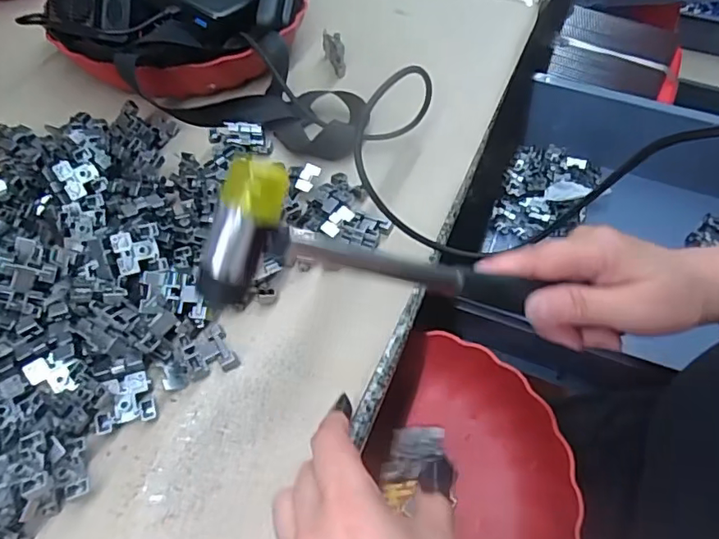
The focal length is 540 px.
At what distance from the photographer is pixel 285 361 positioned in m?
0.356

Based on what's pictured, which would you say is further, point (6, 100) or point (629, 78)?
point (629, 78)

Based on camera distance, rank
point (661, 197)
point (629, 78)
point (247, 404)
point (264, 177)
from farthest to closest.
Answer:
point (629, 78)
point (661, 197)
point (247, 404)
point (264, 177)

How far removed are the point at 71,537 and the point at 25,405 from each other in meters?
0.083

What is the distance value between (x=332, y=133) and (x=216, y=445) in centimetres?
26.6

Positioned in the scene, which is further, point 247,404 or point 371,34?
point 371,34

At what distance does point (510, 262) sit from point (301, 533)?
0.163 m

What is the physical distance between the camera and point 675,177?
0.795 metres

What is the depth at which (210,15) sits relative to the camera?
1.569ft

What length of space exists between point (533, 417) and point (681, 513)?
7.13 inches

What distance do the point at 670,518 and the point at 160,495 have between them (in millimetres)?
258

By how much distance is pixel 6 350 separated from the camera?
34.7 cm

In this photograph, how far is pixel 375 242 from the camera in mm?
401

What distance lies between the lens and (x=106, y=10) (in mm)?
505

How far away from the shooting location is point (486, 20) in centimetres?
61.8

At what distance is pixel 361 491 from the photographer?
0.232 m

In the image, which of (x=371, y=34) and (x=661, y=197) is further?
(x=661, y=197)

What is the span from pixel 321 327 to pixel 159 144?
237 mm

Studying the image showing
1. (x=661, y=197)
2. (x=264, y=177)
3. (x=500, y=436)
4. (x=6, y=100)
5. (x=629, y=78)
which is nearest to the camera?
(x=264, y=177)

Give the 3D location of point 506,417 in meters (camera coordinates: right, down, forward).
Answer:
(0.117, 0.116, 0.426)

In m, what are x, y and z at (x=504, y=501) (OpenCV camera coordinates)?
(0.109, 0.172, 0.403)

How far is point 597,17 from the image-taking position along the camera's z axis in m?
1.066

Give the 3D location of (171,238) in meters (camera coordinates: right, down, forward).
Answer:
(-0.129, -0.022, 0.381)
